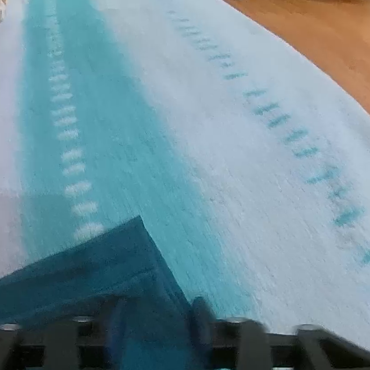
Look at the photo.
camera depth of the cover at (x=245, y=157) ... 218 millimeters
shallower of the spot at pixel (x=343, y=118) and the pants at (x=48, y=292) ... the pants at (x=48, y=292)
closest to lens, the spot at pixel (x=247, y=298) or the spot at pixel (x=323, y=192) ... the spot at pixel (x=247, y=298)
closer to camera (the spot at pixel (x=66, y=240) vs the spot at pixel (x=185, y=14)) ... the spot at pixel (x=66, y=240)
